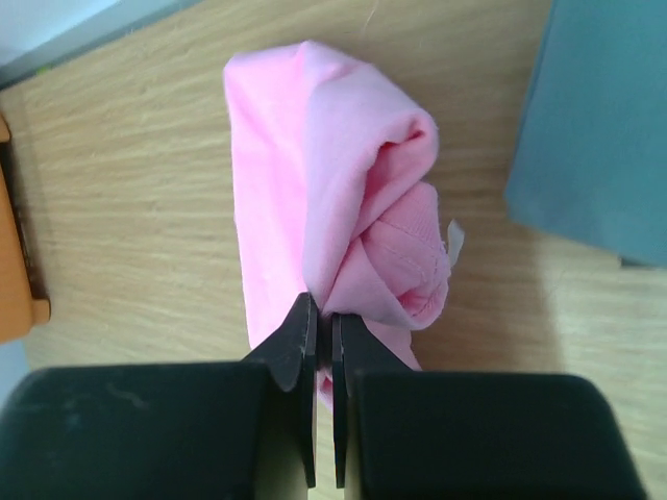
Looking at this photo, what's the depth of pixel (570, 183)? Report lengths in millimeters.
Somewhere near 177 millimeters.
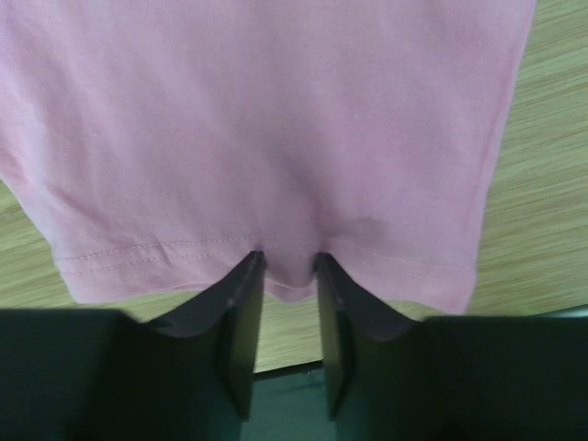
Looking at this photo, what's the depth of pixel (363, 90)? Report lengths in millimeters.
Somewhere near 120 millimeters.
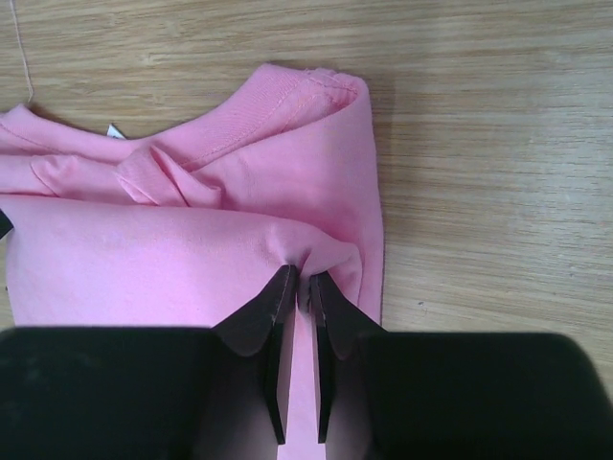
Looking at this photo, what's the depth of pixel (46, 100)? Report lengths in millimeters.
Somewhere near 196 millimeters.
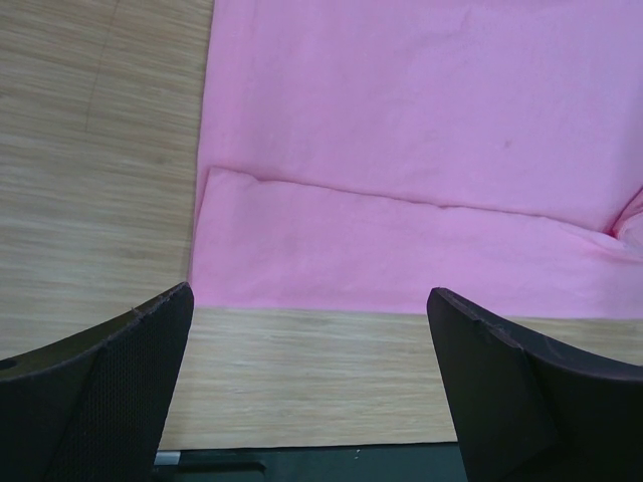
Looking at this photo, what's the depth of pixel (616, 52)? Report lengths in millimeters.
Somewhere near 372 millimeters.
